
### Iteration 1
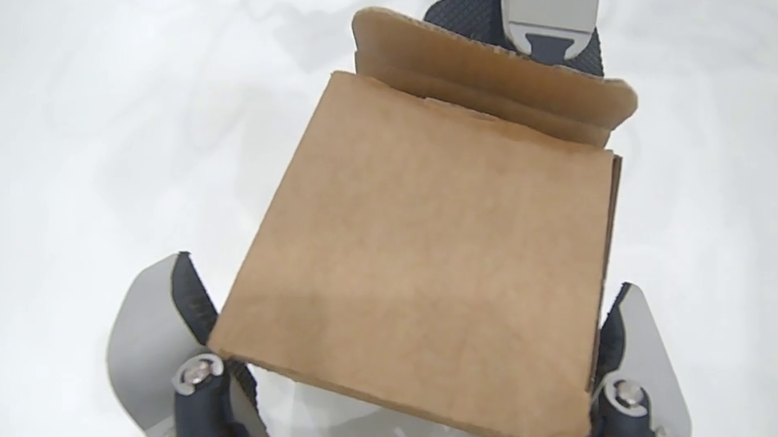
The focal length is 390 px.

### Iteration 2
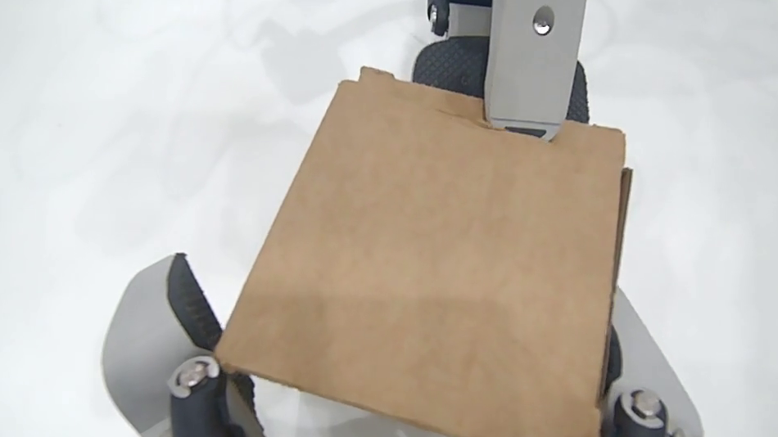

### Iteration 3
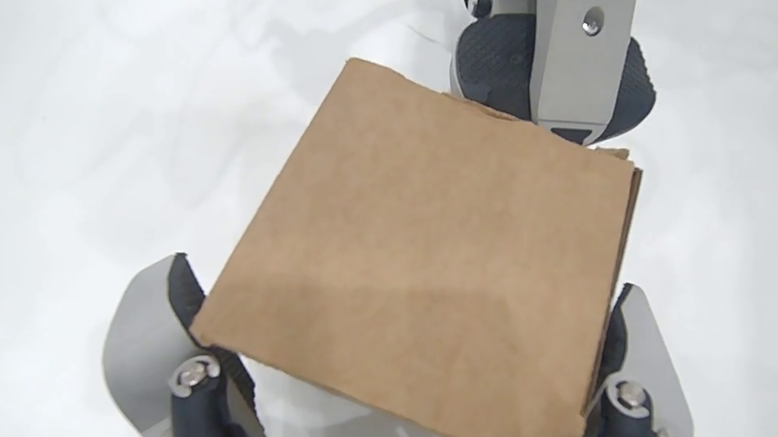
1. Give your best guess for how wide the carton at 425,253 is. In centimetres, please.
8.4
